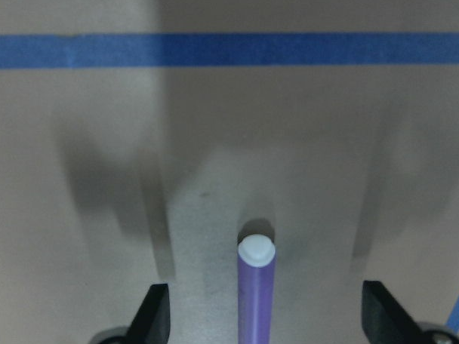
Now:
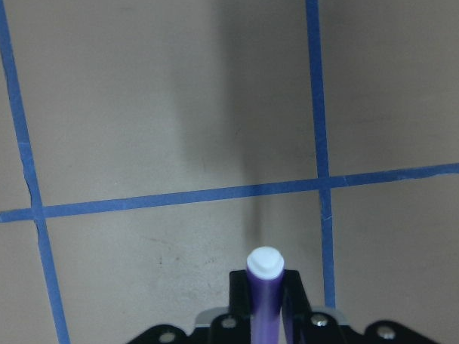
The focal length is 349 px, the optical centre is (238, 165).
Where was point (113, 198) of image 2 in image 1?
[35, 31]
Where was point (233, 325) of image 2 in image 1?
on the gripper
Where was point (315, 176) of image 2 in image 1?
out of view
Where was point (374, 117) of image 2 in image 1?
out of view
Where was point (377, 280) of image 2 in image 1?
out of view
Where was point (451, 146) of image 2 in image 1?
out of view
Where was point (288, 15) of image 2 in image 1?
out of view
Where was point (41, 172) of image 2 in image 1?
out of view
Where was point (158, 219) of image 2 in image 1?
[163, 102]
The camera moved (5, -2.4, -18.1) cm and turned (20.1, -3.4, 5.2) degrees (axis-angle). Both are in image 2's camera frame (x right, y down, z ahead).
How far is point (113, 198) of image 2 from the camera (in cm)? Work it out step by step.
In image 1: (35, 31)
Lens distortion: small
With the camera's turn undone = (35, 31) rotated by (-20.1, 3.4, -5.2) degrees = (68, 177)
Shift in x = 68 - 113 = -45 px
Pixels from centre = 68 - 238 = -170 px
Depth = (focal length * move right - pixels from centre * move ahead) / shift = (349 * 5 - (-170) * (-18.1)) / (-45) = (1745 - 3077) / (-45) = -1332 / (-45) = 29.6 cm
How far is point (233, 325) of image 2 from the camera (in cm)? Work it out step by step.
In image 1: it moves with the camera, so can't triangulate
Depth ~ 11.1 cm
